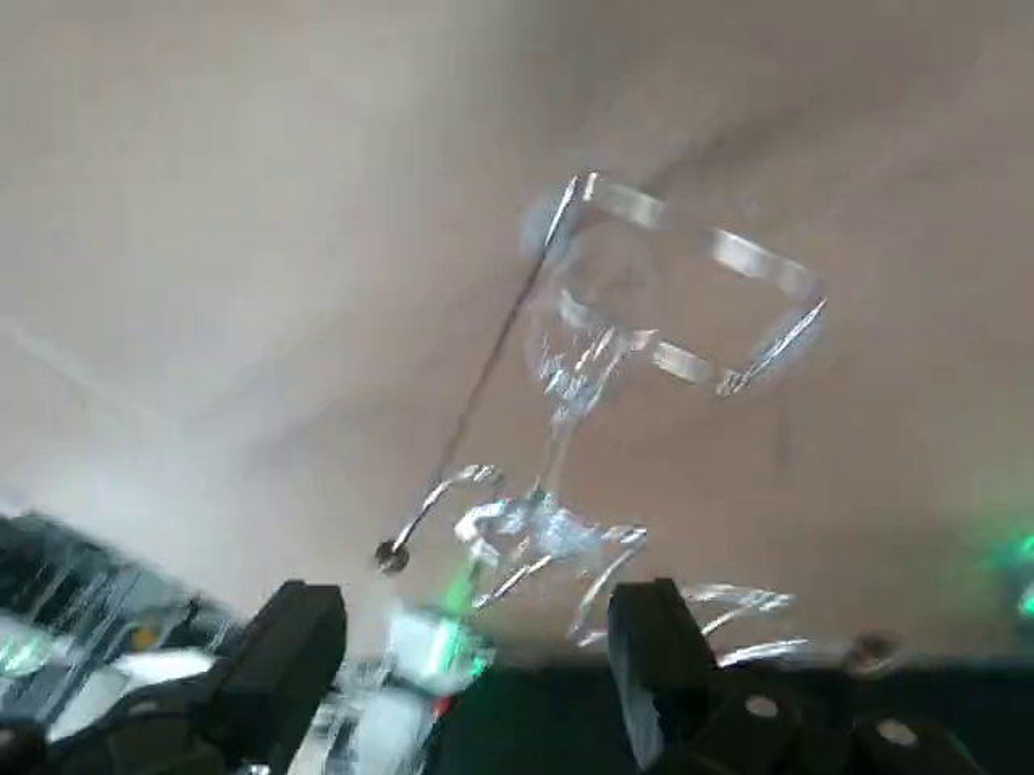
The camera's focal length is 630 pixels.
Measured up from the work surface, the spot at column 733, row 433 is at 0.0 cm.
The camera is 37.5 cm above the work surface.
